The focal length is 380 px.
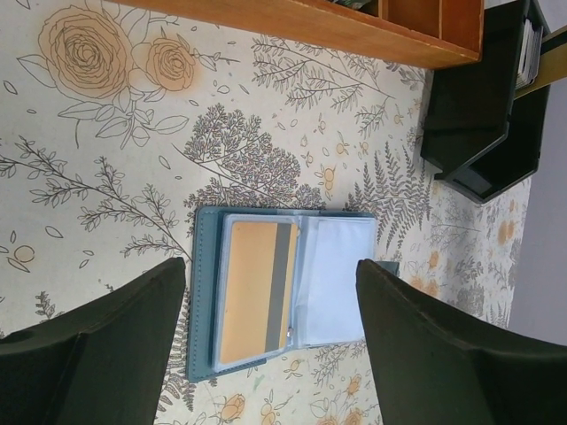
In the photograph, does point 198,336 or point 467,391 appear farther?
point 198,336

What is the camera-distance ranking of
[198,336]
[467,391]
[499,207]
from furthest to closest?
[499,207] > [198,336] > [467,391]

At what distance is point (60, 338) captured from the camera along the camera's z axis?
69 millimetres

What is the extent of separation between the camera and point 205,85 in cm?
21.2

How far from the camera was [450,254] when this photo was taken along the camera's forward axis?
0.463 metres

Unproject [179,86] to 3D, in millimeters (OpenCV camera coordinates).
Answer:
(-55, -67, 201)

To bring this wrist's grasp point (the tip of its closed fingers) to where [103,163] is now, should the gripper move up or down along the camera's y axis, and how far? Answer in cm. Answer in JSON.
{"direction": "up", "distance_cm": 4.3}

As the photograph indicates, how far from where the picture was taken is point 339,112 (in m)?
0.294

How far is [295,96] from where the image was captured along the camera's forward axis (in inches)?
10.22

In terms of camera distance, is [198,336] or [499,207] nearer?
[198,336]

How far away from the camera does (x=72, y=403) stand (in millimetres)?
66

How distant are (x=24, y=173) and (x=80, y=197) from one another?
2.4 cm

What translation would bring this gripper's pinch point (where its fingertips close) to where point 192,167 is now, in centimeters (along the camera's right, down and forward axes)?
(-4.5, -4.5, 6.1)

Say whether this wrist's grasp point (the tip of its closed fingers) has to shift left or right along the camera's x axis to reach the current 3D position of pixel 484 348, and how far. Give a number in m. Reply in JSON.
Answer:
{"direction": "right", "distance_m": 0.038}

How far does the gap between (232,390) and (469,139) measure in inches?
11.43

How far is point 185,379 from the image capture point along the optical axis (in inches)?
8.59

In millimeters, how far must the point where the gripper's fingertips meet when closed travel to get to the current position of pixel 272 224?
91

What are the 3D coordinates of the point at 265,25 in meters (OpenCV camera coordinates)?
(-0.011, -0.108, 0.219)

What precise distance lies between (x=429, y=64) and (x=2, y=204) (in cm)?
35.1

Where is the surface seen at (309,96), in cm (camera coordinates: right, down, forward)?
(1.8, -8.2, 27.0)

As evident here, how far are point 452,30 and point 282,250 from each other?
265 mm

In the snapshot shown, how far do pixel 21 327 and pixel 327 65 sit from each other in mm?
244

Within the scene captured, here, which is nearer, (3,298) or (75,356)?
(75,356)

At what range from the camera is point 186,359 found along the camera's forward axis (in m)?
0.217

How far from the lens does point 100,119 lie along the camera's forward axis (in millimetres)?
175

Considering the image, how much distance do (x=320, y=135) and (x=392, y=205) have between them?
118 mm

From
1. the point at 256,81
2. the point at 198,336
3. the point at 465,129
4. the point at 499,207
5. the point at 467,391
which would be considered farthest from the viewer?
the point at 499,207
